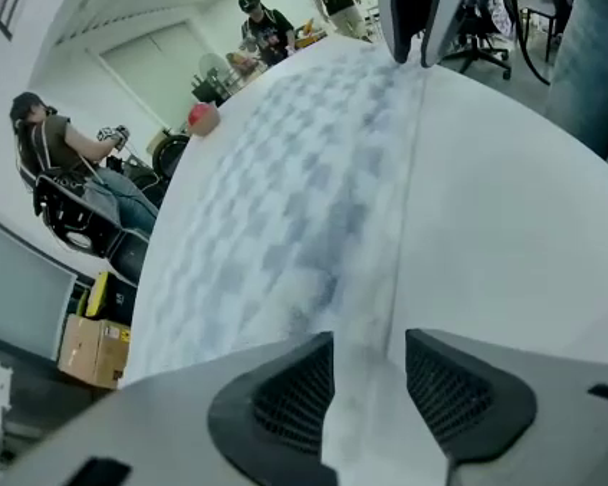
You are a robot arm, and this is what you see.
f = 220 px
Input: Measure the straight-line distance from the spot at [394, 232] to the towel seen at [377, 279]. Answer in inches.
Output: 1.4 inches
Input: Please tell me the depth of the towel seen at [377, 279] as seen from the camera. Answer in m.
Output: 0.129 meters
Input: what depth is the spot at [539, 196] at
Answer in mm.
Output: 82 millimeters
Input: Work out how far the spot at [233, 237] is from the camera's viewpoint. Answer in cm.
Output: 22.4 centimeters
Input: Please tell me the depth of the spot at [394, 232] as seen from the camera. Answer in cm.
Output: 13.5 centimeters
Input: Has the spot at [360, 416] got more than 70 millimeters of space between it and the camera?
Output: yes
